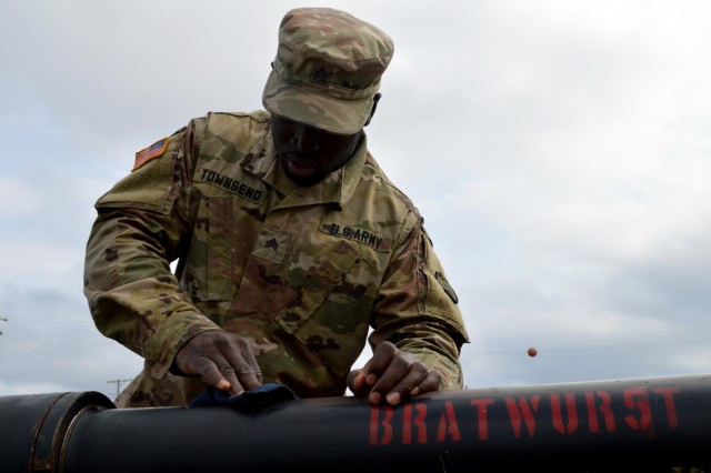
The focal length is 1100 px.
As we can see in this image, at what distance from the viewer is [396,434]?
2.31 meters

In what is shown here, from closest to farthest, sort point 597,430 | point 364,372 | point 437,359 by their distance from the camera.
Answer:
point 597,430 < point 364,372 < point 437,359

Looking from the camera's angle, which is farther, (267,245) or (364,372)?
(267,245)

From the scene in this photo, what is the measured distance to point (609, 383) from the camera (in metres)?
2.29

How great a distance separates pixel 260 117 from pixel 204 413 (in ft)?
6.73

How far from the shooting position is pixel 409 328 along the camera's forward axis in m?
3.95

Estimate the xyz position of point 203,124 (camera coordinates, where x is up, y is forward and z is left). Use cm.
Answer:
(42, 415, 57)

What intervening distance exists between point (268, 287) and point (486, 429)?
1.81 metres

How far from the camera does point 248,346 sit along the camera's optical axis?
2980 mm

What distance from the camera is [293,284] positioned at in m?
3.96

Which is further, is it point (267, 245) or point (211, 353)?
point (267, 245)

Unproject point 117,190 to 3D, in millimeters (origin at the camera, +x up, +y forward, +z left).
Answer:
(164, 3934, 850)

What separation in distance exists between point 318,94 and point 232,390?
4.43ft

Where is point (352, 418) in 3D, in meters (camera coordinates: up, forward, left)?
(-0.39, 2.37, 0.01)

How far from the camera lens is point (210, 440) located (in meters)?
2.39

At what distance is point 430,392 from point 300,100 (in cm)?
146

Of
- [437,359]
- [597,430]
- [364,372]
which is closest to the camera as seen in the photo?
[597,430]

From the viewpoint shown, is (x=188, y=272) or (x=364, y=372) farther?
(x=188, y=272)

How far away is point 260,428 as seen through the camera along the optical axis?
2.38 metres

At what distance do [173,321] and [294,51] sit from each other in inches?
43.2

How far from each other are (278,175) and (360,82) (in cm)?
47

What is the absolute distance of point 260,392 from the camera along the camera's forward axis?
2.46m

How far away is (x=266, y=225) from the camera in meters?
3.96
